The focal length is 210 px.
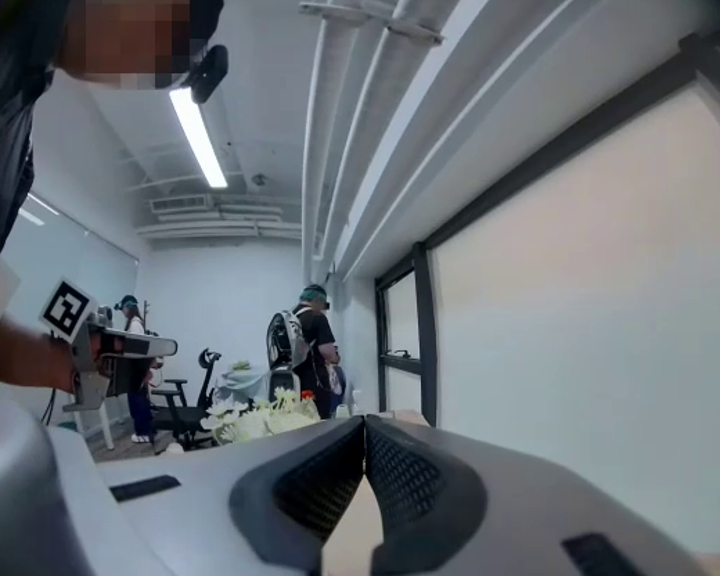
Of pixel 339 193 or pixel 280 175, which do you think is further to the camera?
pixel 280 175

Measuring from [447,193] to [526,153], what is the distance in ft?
1.233

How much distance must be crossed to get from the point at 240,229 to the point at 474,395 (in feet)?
10.625

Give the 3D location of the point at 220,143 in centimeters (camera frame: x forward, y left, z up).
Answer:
(189.5, 152.5, 164.0)

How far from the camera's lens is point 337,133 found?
1960 mm

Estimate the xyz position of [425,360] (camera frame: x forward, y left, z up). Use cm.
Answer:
(124.2, -42.0, -45.8)

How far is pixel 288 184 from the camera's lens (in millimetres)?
2674

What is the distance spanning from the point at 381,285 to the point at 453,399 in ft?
4.293

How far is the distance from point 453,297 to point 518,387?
0.601 meters

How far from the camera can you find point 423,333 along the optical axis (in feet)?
4.274

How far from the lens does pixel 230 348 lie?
102.24 inches

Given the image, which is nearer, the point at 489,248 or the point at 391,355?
the point at 489,248

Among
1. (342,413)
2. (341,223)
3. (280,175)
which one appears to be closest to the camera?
(342,413)

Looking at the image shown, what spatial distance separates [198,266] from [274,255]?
47.03 inches

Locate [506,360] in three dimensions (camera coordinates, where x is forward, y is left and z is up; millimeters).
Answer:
(755, -633, -300)

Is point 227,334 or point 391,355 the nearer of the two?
point 391,355

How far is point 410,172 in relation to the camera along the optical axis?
104.2cm

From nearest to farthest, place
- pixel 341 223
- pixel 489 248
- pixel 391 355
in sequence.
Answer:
pixel 489 248 < pixel 341 223 < pixel 391 355

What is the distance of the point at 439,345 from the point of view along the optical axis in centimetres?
124.1

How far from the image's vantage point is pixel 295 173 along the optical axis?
2493 millimetres

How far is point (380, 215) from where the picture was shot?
4.819ft

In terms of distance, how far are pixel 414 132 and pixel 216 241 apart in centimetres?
323.3

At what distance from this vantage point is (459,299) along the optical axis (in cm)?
110.2
